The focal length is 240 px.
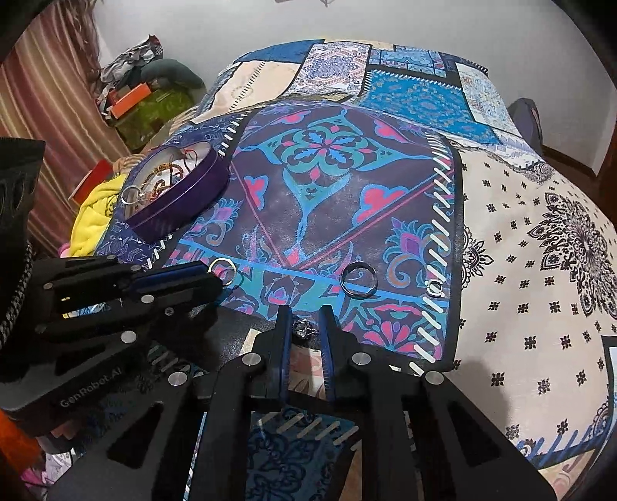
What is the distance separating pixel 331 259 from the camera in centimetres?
14.5

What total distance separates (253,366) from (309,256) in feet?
0.28

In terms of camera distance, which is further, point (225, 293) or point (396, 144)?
point (396, 144)

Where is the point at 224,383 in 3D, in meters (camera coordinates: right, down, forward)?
(-0.024, 0.040, 0.064)

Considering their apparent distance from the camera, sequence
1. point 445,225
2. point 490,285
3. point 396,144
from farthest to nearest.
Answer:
point 396,144
point 445,225
point 490,285

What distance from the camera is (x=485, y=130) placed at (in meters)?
0.28

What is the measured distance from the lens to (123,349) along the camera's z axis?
6.8cm

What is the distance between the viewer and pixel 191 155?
192 mm

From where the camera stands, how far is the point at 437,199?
138 mm

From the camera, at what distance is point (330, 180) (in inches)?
6.20

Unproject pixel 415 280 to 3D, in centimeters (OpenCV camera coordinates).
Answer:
(6.8, 1.5, 12.9)

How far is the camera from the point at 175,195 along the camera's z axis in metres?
0.16

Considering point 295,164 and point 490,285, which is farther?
point 295,164

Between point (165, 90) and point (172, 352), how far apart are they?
1.74 meters

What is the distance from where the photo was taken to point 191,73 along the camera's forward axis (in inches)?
44.19

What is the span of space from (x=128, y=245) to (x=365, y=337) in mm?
216

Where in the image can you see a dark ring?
[359, 279]

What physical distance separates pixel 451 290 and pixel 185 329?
163 millimetres
